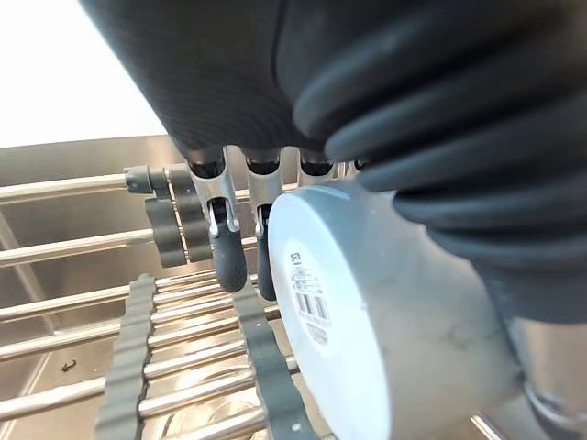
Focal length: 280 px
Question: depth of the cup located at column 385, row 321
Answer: 0.054 m

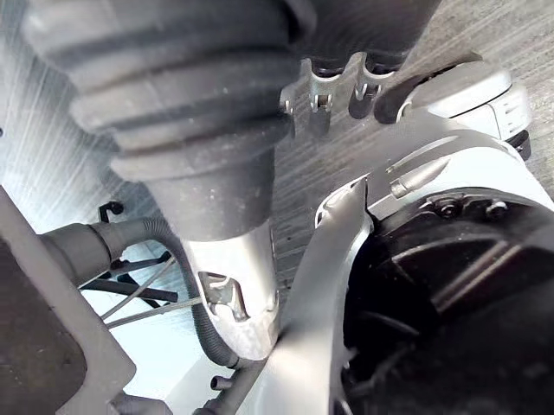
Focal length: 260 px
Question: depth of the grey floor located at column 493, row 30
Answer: 0.421 m

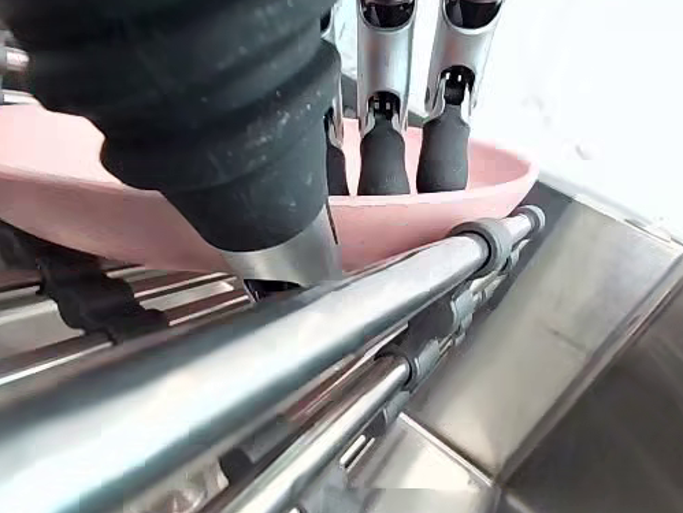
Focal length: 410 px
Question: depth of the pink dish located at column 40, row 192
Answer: 0.086 m

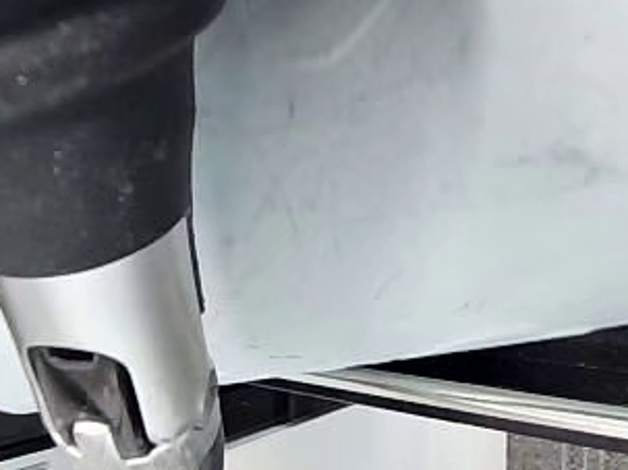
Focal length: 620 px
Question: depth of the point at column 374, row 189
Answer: 0.096 m

